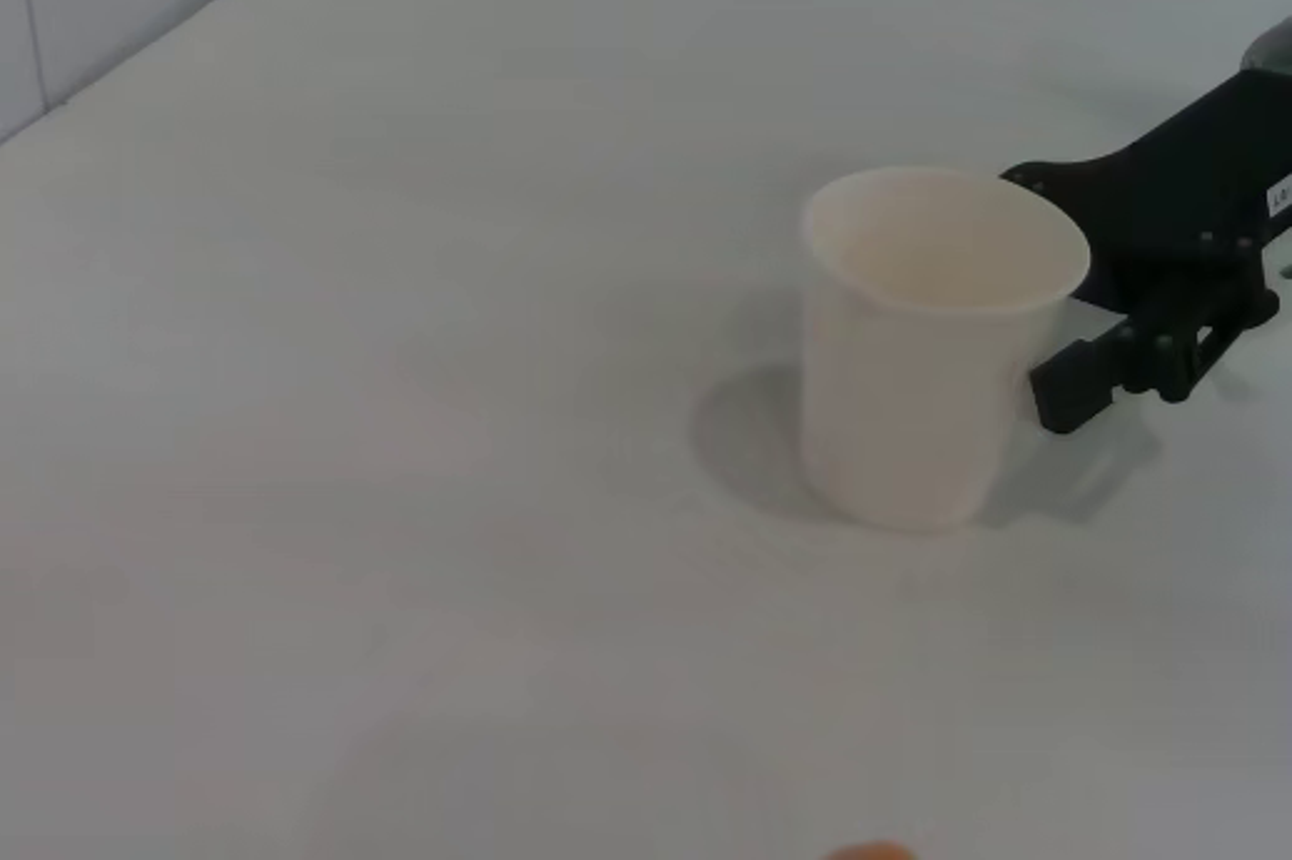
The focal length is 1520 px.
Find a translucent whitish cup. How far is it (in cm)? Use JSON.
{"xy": [946, 272], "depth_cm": 42.8}
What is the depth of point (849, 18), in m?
0.724
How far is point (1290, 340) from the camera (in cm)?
51.0
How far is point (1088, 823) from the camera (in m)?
0.343
